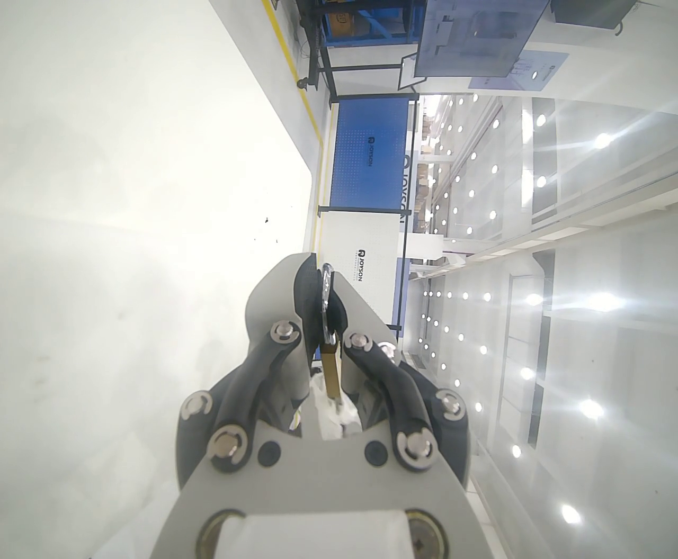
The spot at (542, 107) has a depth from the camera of three hundred sixty-five centimetres.
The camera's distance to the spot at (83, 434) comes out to twenty centimetres.
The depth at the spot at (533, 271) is four hundred twenty-two centimetres.
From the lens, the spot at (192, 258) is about thirty-one centimetres away.
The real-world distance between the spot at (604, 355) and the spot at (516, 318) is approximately one hundred forty-six centimetres.
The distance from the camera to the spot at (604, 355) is three hundred five centimetres.
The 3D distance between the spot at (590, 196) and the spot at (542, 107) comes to one hundred sixty-nine centimetres.
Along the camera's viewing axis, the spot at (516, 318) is four hundred forty-seven centimetres out.
